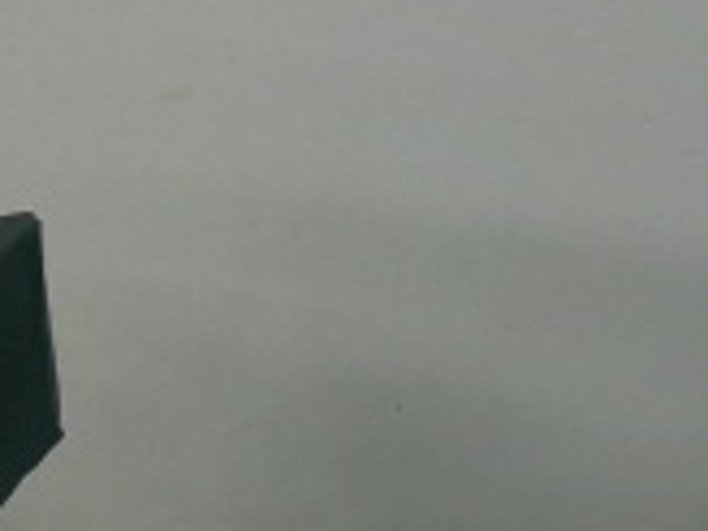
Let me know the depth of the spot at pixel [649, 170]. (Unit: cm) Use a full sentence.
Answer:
The distance between the lens and the spot at pixel [649, 170] is 14.5 cm.
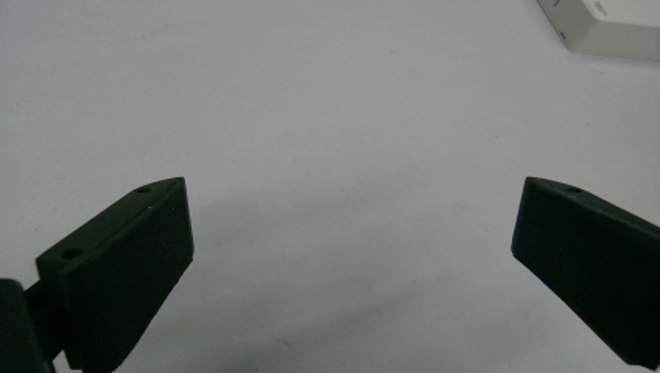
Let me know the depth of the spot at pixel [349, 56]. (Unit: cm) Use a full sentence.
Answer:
The distance between the lens and the spot at pixel [349, 56] is 19.6 cm.
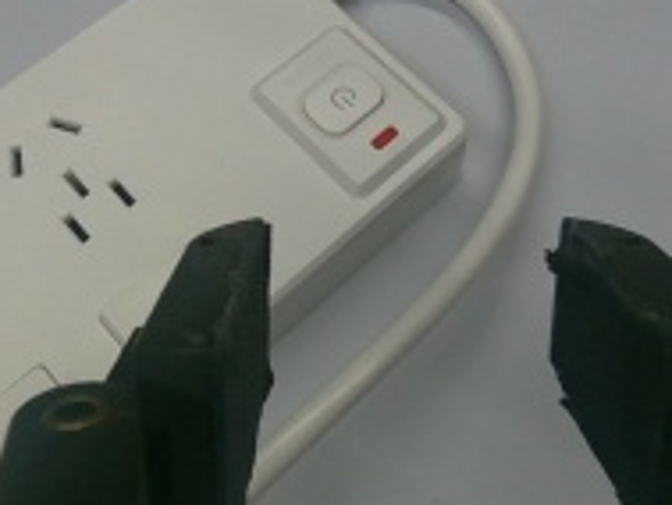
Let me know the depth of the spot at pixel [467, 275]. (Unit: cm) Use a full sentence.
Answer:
The distance between the lens and the spot at pixel [467, 275] is 16.8 cm.
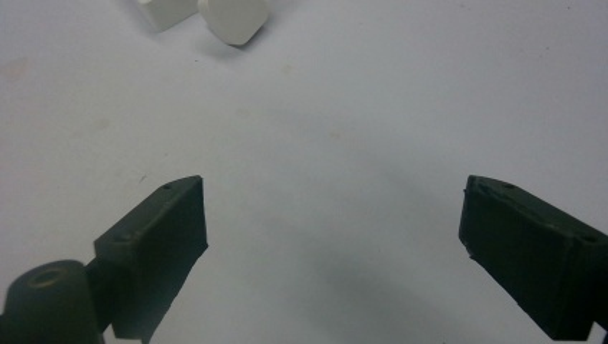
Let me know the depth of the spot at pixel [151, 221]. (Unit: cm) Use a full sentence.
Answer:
The distance between the lens and the spot at pixel [151, 221] is 6.9 cm.
